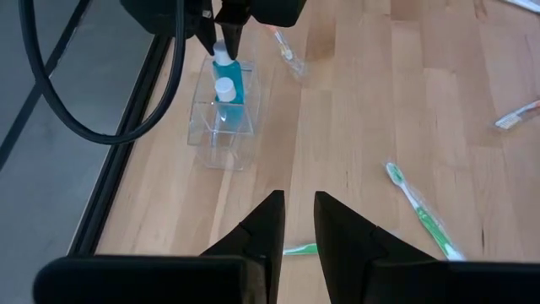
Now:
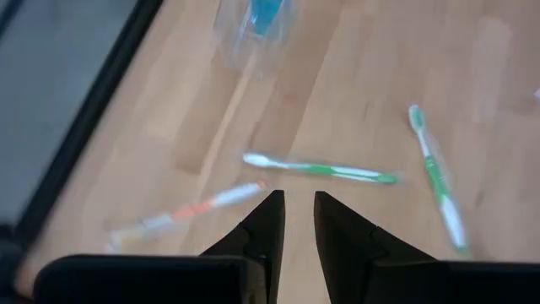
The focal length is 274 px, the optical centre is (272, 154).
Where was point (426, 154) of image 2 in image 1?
[415, 206]
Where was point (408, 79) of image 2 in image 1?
[377, 139]
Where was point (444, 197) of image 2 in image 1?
[446, 246]
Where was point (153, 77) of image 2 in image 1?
[142, 192]
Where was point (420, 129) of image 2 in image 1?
[402, 184]
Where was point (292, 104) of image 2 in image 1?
[276, 188]
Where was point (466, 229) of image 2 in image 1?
hidden
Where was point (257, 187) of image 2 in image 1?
hidden
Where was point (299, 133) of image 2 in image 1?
[288, 214]
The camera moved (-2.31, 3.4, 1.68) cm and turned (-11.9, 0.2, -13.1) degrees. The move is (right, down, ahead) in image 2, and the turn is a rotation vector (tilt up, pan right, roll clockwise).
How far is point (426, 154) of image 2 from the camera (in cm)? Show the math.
Match in image 1: (415, 206)
Lens distortion: small
With the camera's turn undone = (415, 206) rotated by (11.9, -0.2, 13.1) degrees = (401, 179)
Parallax in x = 401 - 426 = -25 px
Pixels from centre = 401 - 272 = 129 px
Depth = (focal length * move right - pixels from centre * move ahead) / parallax = (274 * (-2.31) - 129 * 1.68) / (-25) = (-632.94 - 216.72) / (-25) = -849.66 / (-25) = 34.0 cm
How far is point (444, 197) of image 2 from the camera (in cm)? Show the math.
Match in image 1: (446, 246)
Lens distortion: small
With the camera's turn undone = (446, 246) rotated by (11.9, -0.2, 13.1) degrees = (417, 220)
Parallax in x = 417 - 444 = -27 px
Pixels from centre = 417 - 272 = 145 px
Depth = (focal length * move right - pixels from centre * move ahead) / parallax = (274 * (-2.31) - 145 * 1.68) / (-27) = (-632.94 - 243.6) / (-27) = -876.54 / (-27) = 32.5 cm
